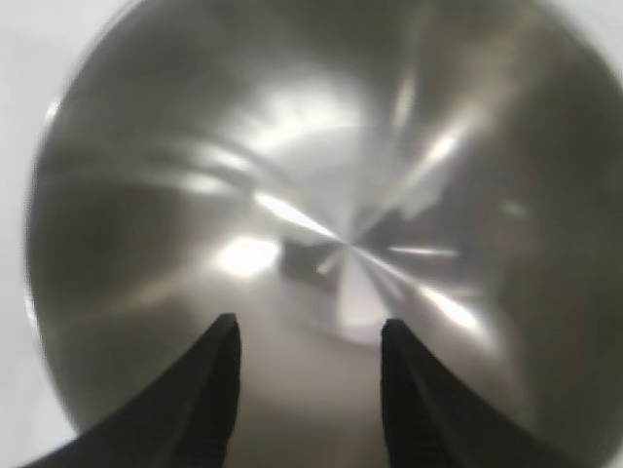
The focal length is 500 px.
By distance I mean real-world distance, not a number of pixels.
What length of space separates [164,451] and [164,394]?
1.8 cm

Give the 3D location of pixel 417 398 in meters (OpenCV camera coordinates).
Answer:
(0.018, 0.031, 0.089)

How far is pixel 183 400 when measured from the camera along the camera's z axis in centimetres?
8.3

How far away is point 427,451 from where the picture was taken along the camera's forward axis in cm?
8.2

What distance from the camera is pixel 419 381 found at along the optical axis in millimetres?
91

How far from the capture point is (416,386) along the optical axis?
9.0cm

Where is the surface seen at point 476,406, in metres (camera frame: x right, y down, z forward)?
(0.027, 0.030, 0.084)

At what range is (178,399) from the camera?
83mm

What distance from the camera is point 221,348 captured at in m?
0.10

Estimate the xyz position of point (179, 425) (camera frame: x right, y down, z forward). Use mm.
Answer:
(-20, 30, 75)

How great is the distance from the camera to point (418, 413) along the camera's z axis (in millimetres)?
88

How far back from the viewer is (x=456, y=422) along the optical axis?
78mm

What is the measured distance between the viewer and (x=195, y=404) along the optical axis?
0.08 m

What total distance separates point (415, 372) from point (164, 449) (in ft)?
0.15
